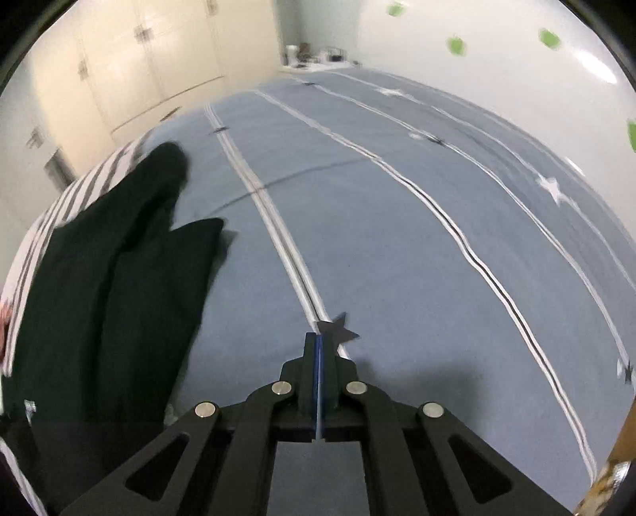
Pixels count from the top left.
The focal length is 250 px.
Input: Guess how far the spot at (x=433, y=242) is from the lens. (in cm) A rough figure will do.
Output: 24 cm.
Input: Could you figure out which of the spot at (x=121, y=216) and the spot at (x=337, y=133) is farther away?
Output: The spot at (x=337, y=133).
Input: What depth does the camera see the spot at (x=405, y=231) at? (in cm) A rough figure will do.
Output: 25 cm.
